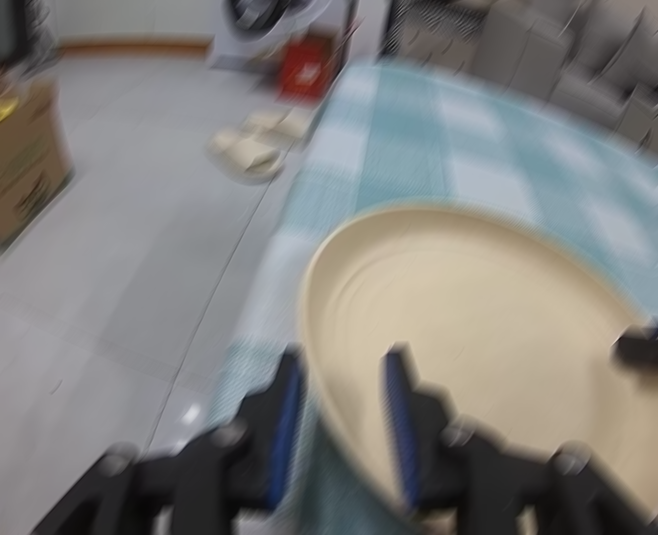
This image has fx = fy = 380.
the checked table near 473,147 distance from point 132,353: 24.7 inches
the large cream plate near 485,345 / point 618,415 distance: 3.4 inches
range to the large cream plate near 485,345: 6.8 inches
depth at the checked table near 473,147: 13.3 inches
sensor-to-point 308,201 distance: 9.4 inches
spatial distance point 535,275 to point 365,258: 4.4 inches
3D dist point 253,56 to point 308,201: 59.0 inches
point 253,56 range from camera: 56.3 inches
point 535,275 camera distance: 8.3 inches
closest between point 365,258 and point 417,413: point 417,413
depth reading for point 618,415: 5.6 inches
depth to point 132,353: 24.1 inches
